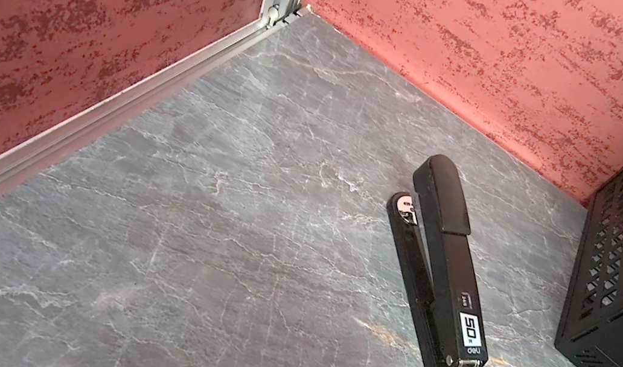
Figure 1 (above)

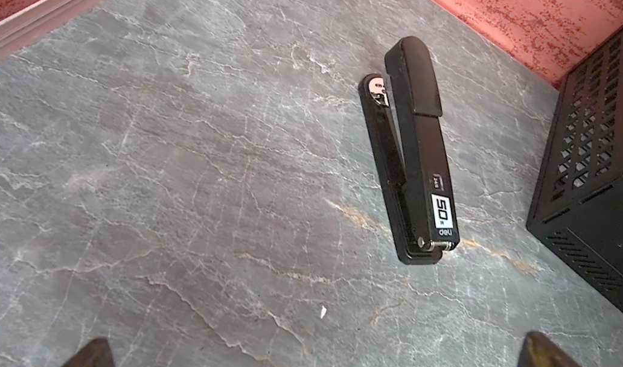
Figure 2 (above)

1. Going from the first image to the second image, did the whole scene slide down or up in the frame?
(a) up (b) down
a
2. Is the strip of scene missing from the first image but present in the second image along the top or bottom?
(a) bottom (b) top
a
